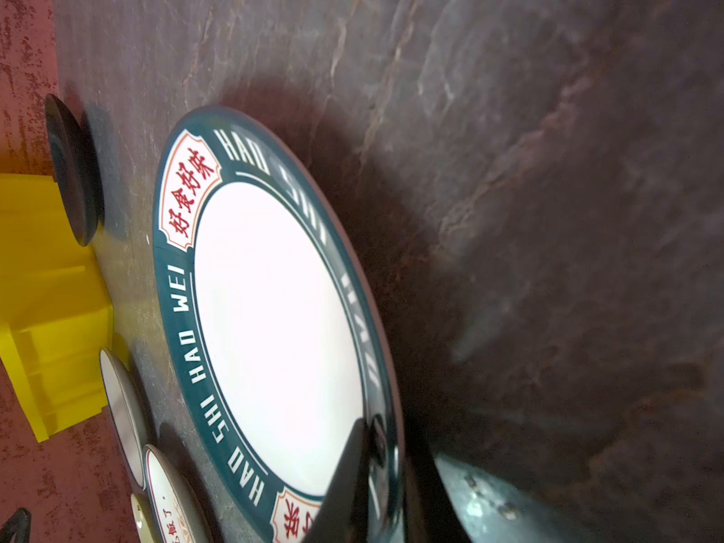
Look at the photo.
Work out which of point (561,418) and point (283,102) is closer to the camera.

point (561,418)

Okay, point (168,202) versus point (346,146): which one's closer to the camera?

point (346,146)

What's the depth to point (469,172)? Give it in centimeters. No need to be exact.

7 cm

Now find how far point (561,418) is from point (469,172). Give it in centimeters. No need to be exact.

6 cm

Tell me if point (292,208) is beyond 5.9 cm from the camera.

yep

How far is point (65,180) from where the picture was taken? Give it in centimeters. No need to be exact.

40 cm

Give me the direct distance from point (283,102) to point (168,202). Give it in centimeters. No need to be exact.

9 cm

